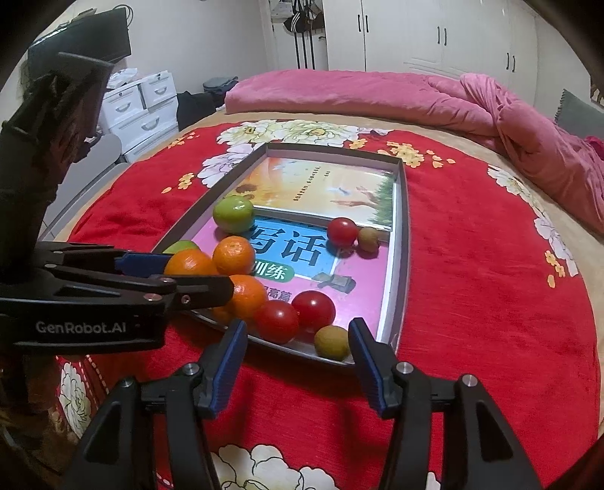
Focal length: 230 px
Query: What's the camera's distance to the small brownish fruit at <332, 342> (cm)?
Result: 13.7 centimetres
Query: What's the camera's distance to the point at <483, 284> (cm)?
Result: 17.6 centimetres
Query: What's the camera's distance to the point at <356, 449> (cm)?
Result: 11.0 centimetres
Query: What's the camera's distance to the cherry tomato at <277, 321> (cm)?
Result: 14.1 centimetres
